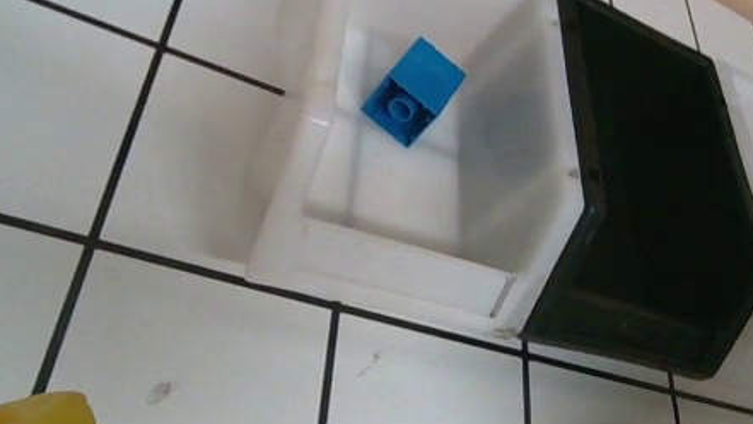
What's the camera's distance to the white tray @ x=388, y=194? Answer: 32.9 centimeters
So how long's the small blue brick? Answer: 4.9 centimeters
